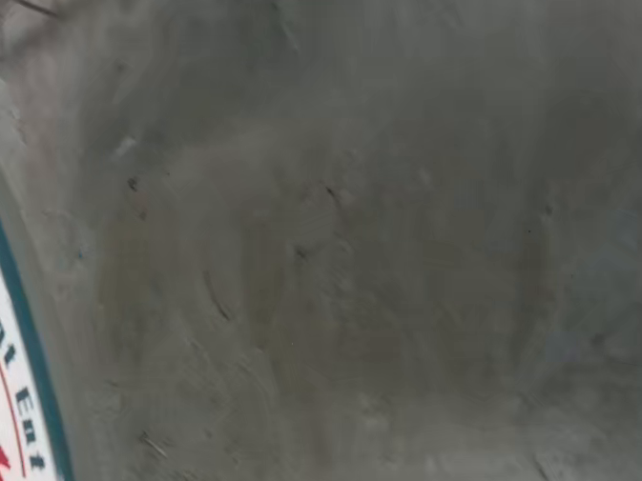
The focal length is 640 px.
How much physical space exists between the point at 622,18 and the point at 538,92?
2.3 cm

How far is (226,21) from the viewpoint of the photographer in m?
0.246

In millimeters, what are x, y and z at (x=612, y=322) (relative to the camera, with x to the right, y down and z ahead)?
(65, 19, 185)

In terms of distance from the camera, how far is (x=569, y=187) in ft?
0.633

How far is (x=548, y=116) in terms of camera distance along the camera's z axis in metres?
0.197

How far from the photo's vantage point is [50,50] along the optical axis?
0.289 meters

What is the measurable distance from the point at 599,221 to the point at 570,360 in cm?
3.3

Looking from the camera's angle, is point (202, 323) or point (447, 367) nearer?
point (447, 367)

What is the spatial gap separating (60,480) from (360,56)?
173 mm

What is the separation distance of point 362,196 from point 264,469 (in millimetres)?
89

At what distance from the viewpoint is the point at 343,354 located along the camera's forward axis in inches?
8.31

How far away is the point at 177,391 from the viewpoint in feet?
0.771

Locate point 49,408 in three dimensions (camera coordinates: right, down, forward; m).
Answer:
(-0.034, 0.020, 0.076)

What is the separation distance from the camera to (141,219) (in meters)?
0.252

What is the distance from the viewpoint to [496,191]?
0.200 metres

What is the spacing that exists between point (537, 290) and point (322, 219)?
6.3 centimetres

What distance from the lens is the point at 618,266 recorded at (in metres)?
0.186

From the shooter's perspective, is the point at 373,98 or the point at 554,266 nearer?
the point at 554,266

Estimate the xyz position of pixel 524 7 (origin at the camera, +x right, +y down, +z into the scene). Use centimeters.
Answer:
(4.9, -5.8, 20.4)

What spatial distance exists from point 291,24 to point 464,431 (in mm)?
134

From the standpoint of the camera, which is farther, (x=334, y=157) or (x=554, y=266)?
(x=334, y=157)
